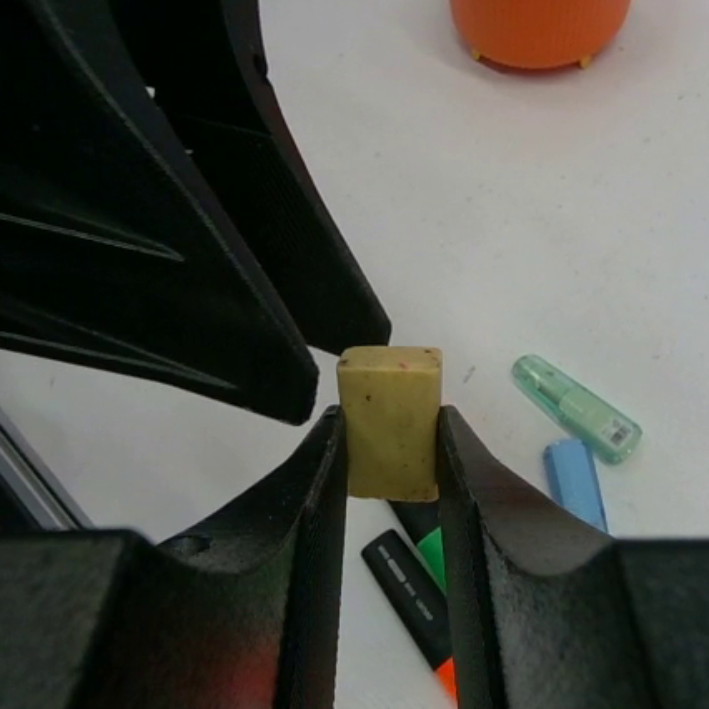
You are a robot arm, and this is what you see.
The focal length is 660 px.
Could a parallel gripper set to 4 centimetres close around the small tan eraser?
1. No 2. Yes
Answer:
2.
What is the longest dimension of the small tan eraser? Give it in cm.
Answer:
3.3 centimetres
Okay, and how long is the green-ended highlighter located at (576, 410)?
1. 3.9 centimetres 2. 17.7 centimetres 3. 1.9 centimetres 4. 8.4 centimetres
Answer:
4.
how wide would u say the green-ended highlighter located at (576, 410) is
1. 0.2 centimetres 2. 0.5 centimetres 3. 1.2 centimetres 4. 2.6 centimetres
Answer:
4.
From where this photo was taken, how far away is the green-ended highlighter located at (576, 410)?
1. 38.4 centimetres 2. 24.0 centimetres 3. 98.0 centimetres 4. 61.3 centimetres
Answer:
1.
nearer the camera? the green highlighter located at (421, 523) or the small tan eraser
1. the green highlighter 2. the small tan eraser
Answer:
2.
